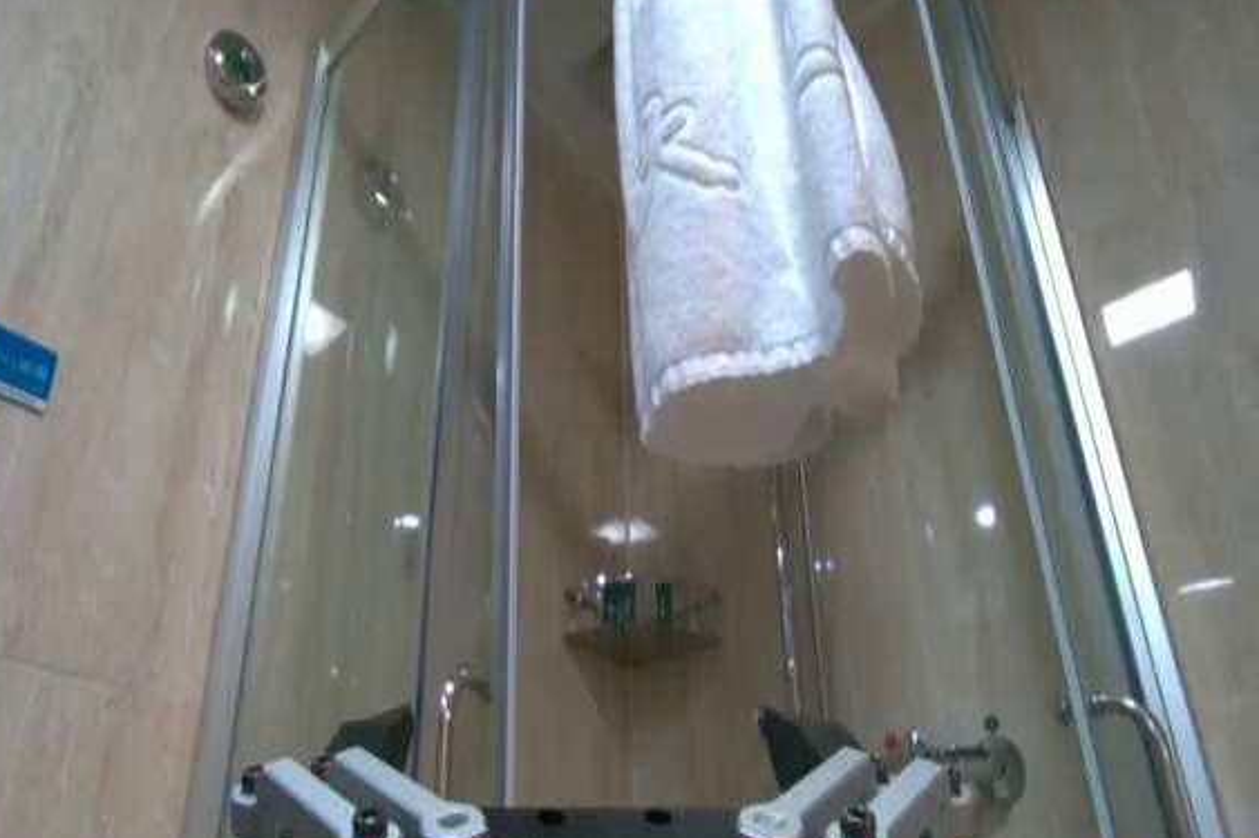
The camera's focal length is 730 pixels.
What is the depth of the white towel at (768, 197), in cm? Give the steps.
True size ≈ 20.6 cm
Edge pixels: (625, 206), (902, 189)
Size in pixels = √((902 - 625)² + (206 - 189)²) = 278 px
Distance = focal length · true size / size in pixels = 730 · 20.6 / 278 = 54.1 cm
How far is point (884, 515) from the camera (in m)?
1.209
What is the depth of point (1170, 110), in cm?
106.5
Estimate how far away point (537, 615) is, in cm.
130.5
